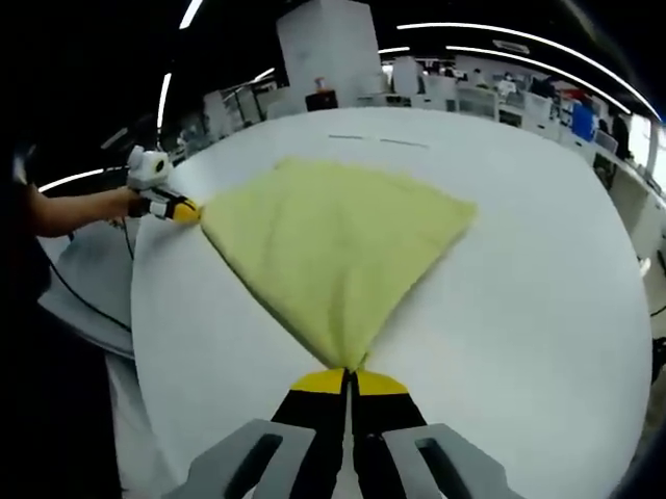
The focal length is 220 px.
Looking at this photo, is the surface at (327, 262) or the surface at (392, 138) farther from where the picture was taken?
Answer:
The surface at (392, 138).
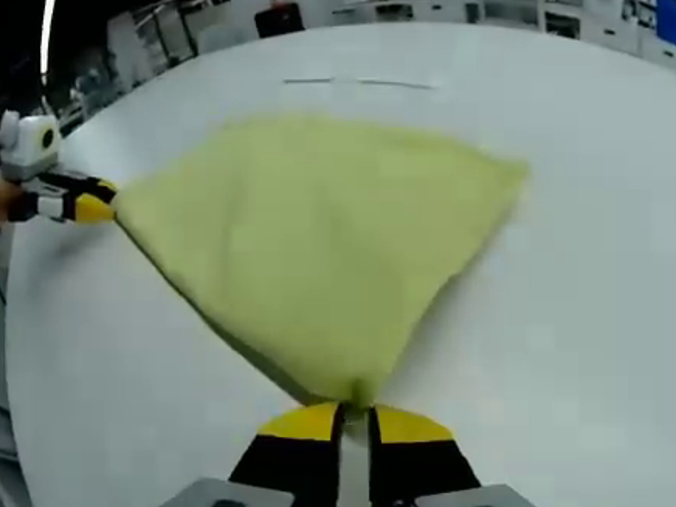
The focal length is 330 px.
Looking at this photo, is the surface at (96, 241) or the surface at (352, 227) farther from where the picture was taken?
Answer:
The surface at (96, 241).
